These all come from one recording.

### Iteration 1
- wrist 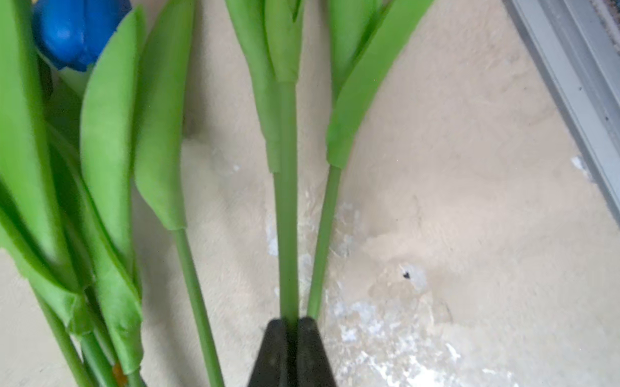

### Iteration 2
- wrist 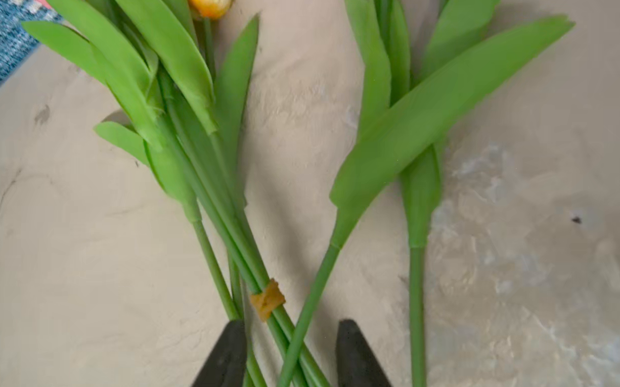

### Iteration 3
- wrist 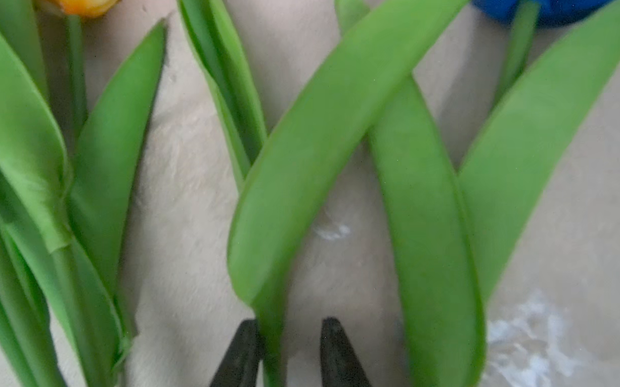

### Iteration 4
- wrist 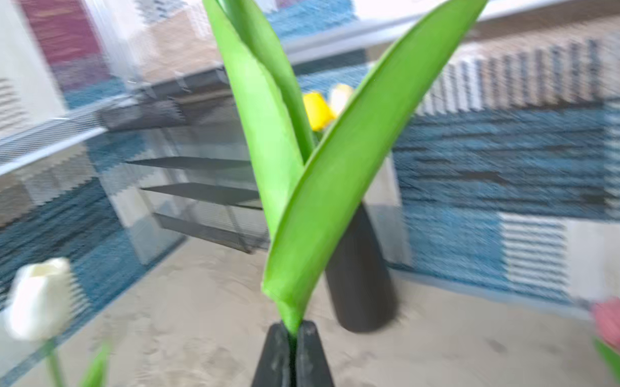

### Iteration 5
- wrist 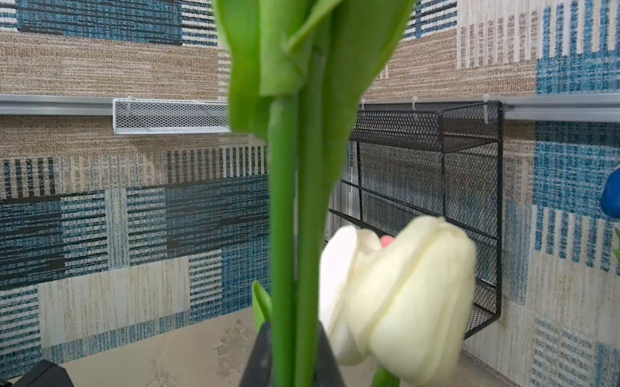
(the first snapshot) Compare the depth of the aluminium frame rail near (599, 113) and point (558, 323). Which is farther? the aluminium frame rail near (599, 113)
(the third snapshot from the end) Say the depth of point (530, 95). around 8.0 centimetres
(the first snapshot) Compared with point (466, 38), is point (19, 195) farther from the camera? no
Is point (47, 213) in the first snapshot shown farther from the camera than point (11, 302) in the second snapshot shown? no
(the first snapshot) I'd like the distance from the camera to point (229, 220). around 15.2 centimetres
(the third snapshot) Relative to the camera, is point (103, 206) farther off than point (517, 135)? yes
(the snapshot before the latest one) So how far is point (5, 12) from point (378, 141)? around 90.1 centimetres
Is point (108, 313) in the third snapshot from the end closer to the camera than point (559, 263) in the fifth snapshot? yes
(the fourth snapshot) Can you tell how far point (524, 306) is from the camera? around 49.5 centimetres
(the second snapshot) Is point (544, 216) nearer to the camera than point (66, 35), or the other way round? point (544, 216)
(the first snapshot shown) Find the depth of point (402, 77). around 14.1 centimetres
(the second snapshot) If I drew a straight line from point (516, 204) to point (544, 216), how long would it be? around 0.9 centimetres
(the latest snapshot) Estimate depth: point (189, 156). around 67.3 centimetres
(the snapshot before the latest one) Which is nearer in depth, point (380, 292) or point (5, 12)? point (380, 292)
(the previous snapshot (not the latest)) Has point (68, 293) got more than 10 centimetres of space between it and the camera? yes
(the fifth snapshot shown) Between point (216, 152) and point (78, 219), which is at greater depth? point (216, 152)
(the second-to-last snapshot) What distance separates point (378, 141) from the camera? around 8.3 centimetres
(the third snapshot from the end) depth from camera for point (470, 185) around 8.4 centimetres
